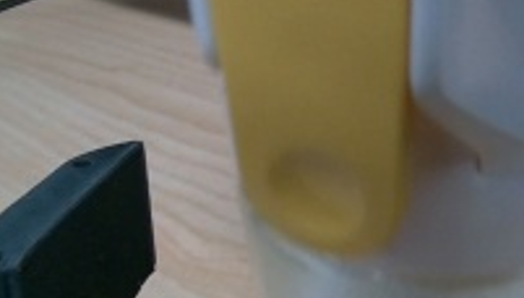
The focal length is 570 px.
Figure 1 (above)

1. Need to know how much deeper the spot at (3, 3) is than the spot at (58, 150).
14.9 cm
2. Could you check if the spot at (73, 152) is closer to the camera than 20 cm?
Nope
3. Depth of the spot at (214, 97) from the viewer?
27.4 cm
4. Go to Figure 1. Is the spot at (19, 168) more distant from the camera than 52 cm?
Nope
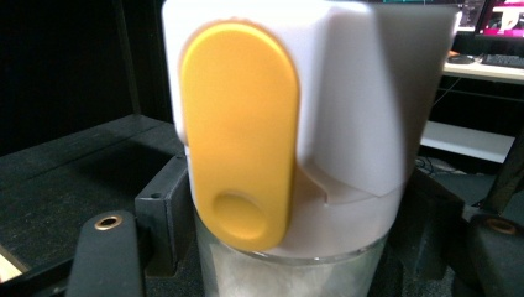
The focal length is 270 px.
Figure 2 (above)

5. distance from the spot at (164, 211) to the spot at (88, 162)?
55.6 cm
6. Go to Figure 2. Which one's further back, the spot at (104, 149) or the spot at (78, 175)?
The spot at (104, 149)
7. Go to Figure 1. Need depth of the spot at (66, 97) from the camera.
29.1 cm
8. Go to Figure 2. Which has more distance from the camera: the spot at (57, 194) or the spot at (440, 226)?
The spot at (57, 194)
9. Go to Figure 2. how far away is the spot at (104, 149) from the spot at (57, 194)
16.7 cm
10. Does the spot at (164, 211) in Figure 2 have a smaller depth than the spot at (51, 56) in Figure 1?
Yep
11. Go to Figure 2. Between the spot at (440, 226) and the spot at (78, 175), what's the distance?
56.6 cm
